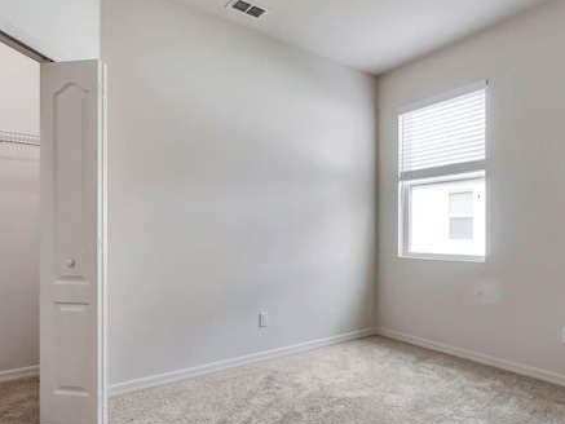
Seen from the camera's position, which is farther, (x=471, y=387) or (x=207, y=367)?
(x=207, y=367)

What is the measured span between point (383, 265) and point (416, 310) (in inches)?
25.2

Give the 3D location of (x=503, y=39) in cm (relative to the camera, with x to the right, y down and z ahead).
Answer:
(185, -144, 322)

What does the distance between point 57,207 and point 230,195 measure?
1.32m

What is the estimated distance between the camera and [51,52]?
2.45m

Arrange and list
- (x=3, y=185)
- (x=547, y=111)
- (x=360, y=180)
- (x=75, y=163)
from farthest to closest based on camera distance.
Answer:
(x=360, y=180), (x=3, y=185), (x=547, y=111), (x=75, y=163)

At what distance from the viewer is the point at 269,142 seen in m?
3.70

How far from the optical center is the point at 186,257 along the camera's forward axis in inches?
128

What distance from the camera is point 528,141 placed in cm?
301

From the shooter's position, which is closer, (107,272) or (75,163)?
(75,163)

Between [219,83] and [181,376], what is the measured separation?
237 centimetres

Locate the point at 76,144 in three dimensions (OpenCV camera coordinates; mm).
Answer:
(-1147, -379, 2450)

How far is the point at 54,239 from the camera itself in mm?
2446

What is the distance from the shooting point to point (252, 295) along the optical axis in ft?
11.6

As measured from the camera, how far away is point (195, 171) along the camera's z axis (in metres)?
3.31

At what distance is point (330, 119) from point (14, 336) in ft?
10.8

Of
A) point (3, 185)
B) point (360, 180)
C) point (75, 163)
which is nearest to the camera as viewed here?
point (75, 163)

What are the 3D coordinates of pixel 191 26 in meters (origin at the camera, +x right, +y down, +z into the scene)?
(-0.69, -1.46, 3.35)

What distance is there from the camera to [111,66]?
302cm

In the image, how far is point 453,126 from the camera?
3.64 metres

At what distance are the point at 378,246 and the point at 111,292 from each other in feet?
8.81

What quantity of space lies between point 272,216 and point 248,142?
68cm
